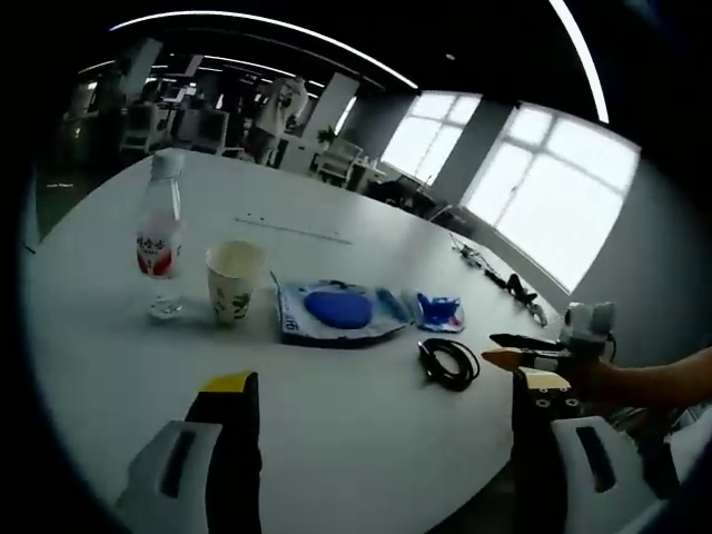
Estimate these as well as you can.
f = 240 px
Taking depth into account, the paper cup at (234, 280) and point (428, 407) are 274 mm apart.
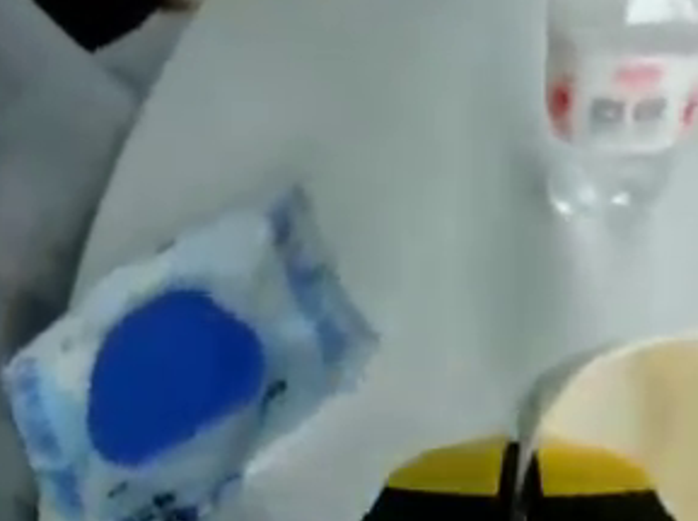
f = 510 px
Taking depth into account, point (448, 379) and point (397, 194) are 96 mm apart.
